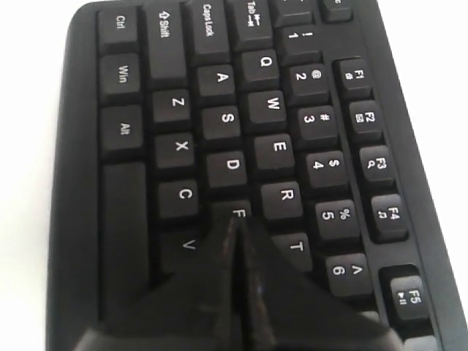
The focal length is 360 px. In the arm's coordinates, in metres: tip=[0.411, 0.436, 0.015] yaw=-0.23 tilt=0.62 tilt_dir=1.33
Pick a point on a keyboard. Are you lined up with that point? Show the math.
Keyboard: at (207, 109)
Spot straight below the gripper: (237, 260)
Gap right in the image ≈ -0.013 m
Gap up in the image ≈ 0.059 m
Image right, in the arm's axes = (cos(yaw), sin(yaw)) = (cos(-0.23), sin(-0.23)) = (0.974, -0.228)
Image up, in the arm's axes = (-sin(yaw), cos(yaw)) = (0.228, 0.974)
Move = gap right × image right + gap up × image up = -0.013 × (0.974, -0.228) + 0.059 × (0.228, 0.974) = (0.001, 0.060) m
New position = tip + move = (0.411, 0.436) + (0.001, 0.060) = (0.412, 0.496) m
Distance to move = √(0.001² + 0.060²) = 0.060 m
Lined up (within 0.02 m)? 0.060 ≥ 0.02, so no
